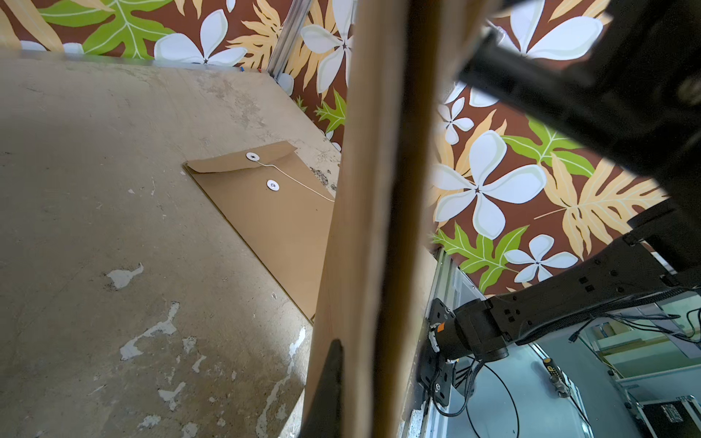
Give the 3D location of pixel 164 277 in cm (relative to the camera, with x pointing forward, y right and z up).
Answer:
(28.7, -21.4, -6.8)

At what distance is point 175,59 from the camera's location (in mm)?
533

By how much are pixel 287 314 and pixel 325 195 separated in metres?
0.265

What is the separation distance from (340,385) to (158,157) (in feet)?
1.404

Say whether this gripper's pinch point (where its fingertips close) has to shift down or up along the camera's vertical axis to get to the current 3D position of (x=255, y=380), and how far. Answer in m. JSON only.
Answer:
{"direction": "down", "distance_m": 0.129}

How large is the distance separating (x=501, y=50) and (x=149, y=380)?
13.61 inches

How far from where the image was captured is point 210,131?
45.6 cm

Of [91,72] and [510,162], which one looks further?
[510,162]

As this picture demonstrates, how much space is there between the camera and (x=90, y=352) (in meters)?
0.223

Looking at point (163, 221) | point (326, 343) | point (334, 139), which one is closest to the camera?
point (326, 343)

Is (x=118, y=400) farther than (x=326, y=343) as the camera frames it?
Yes

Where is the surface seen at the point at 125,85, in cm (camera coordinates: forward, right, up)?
(40.1, -36.5, 19.8)

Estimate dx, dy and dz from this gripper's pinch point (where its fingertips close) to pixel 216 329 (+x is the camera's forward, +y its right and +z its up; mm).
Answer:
(194, -155, -75)

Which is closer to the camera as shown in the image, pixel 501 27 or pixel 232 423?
pixel 232 423

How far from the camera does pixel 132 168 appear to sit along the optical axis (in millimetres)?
334

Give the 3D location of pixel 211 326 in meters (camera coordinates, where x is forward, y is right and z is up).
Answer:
(0.288, -0.160, -0.122)

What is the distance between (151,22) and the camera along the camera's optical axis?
1.478 feet

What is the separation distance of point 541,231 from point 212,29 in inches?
34.92

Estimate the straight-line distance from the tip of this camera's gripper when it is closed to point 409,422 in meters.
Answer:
0.377

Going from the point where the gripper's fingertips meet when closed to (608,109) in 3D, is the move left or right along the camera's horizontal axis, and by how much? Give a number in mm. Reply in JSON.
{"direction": "right", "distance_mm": 74}

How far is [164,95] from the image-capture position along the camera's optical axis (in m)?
0.437

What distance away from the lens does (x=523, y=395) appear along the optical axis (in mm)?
577

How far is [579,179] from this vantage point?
533 mm

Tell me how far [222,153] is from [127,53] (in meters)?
0.258

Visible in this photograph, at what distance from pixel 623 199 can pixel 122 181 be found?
88.8 cm

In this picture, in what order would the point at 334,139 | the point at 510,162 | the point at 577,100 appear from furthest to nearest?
the point at 334,139 → the point at 510,162 → the point at 577,100

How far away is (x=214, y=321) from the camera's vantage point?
0.960 ft
